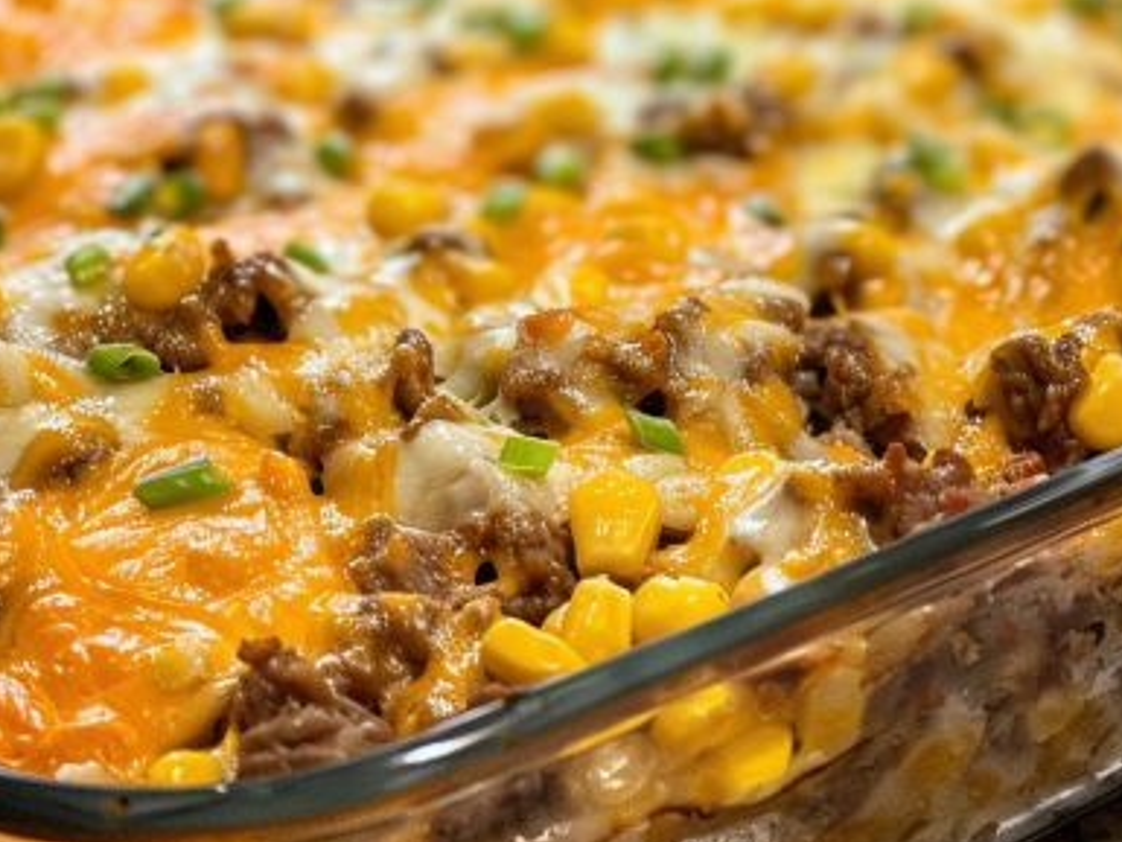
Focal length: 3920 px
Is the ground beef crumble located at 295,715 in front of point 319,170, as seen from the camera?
Yes.
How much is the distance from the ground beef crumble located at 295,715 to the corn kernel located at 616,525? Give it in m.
About 0.046m, straight-line.
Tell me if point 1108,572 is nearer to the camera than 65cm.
Yes.
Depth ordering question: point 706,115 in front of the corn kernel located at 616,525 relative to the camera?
No.
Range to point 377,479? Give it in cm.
43.4cm from the camera.
